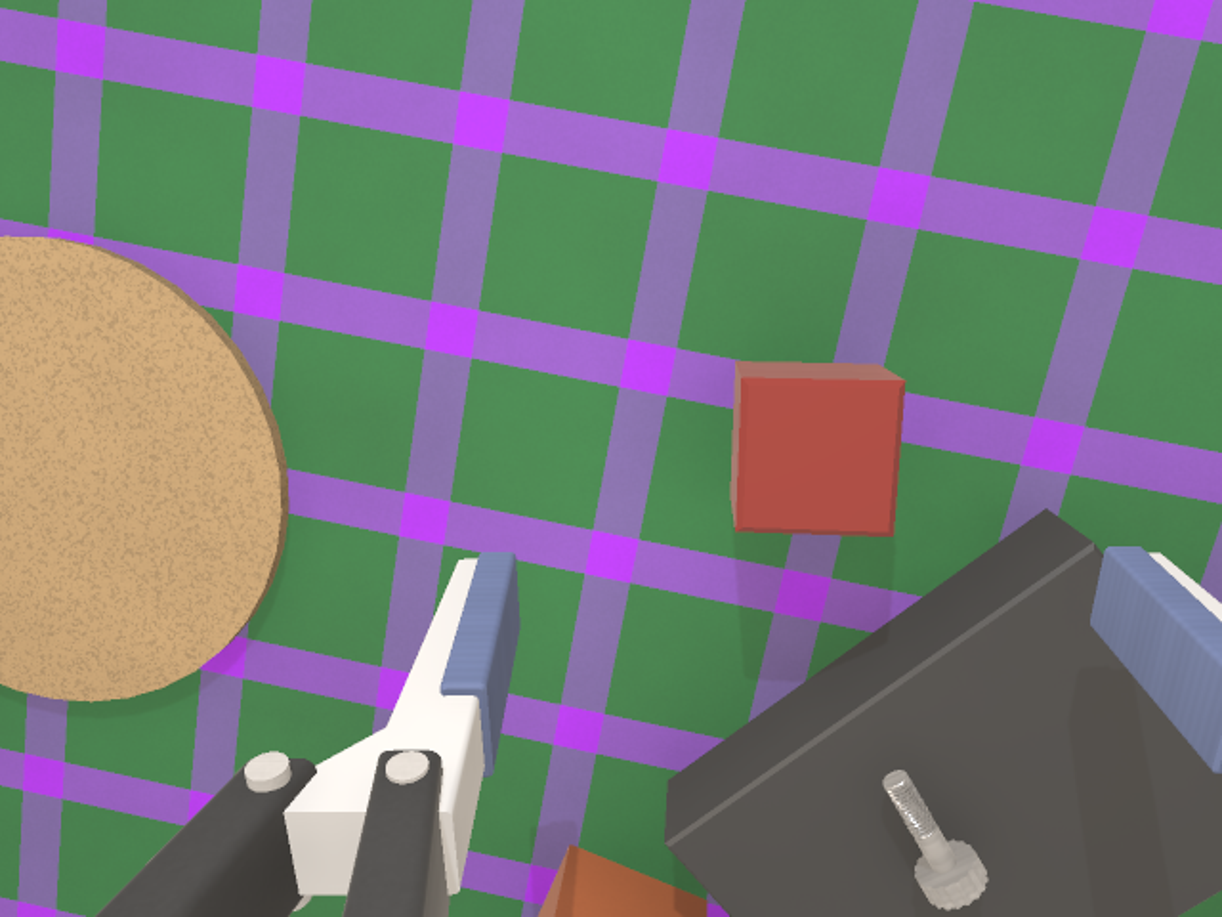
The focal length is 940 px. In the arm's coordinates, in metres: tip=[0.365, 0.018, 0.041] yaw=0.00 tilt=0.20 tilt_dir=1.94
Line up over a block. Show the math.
Block: pixel (816, 447)
Spot straight below the gripper: (780, 513)
Gap right in the picture ≈ 0.003 m
Gap up in the picture ≈ 0.019 m
Picture right, in the arm's axes = (cos(yaw), sin(yaw)) = (cos(0.00), sin(0.00)) = (1.000, 0.000)
Picture up, in the arm's axes = (-sin(yaw), cos(yaw)) = (0.000, 1.000)
Move = gap right × picture right + gap up × picture up = 0.003 × (1.000, 0.000) + 0.019 × (0.000, 1.000) = (0.003, 0.019) m
Goal = tip + move = (0.365, 0.018) + (0.003, 0.019) = (0.368, 0.037) m
Distance to move = √(0.003² + 0.019²) = 0.019 m
Lined up before the move (within 0.02 m)? 0.019 < 0.02, so yes
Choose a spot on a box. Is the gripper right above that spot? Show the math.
Box: pixel (978, 753)
Spot straight below the gripper: (780, 513)
Gap right in the picture ≈ 0.035 m
Gap up in the picture ≈ -0.039 m
Picture right, in the arm's axes = (cos(yaw), sin(yaw)) = (cos(0.00), sin(0.00)) = (1.000, 0.000)
Picture up, in the arm's axes = (-sin(yaw), cos(yaw)) = (0.000, 1.000)
Move = gap right × picture right + gap up × picture up = 0.035 × (1.000, 0.000) + (-0.039) × (0.000, 1.000) = (0.035, -0.039) m
Goal = tip + move = (0.365, 0.018) + (0.035, -0.039) = (0.400, -0.021) m
Distance to move = √(0.035² + (-0.039)²) = 0.052 m
Lined up (within 0.02 m)? 0.052 ≥ 0.02, so no
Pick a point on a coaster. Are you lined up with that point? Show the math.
Coaster: pixel (125, 476)
Spot straight below the gripper: (780, 513)
Gap right in the picture ≈ -0.139 m
Gap up in the picture ≈ 0.008 m
Picture right, in the arm's axes = (cos(yaw), sin(yaw)) = (cos(0.00), sin(0.00)) = (1.000, 0.000)
Picture up, in the arm's axes = (-sin(yaw), cos(yaw)) = (0.000, 1.000)
Move = gap right × picture right + gap up × picture up = -0.139 × (1.000, 0.000) + 0.008 × (0.000, 1.000) = (-0.139, 0.008) m
Goal = tip + move = (0.365, 0.018) + (-0.139, 0.008) = (0.226, 0.026) m
Distance to move = √((-0.139)² + 0.008²) = 0.139 m
Lined up (within 0.02 m)? 0.139 ≥ 0.02, so no
